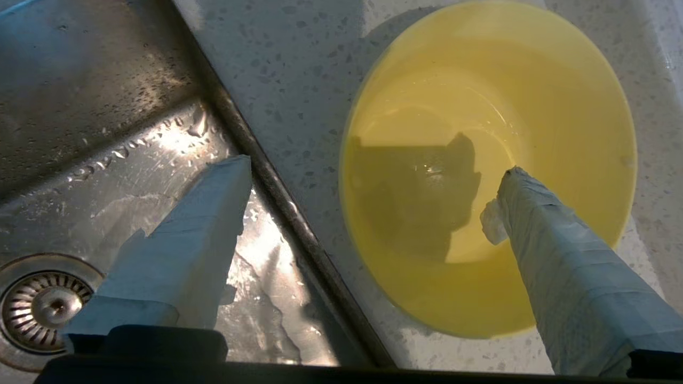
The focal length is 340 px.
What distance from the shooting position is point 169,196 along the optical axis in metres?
0.365

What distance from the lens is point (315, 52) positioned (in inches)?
6.26

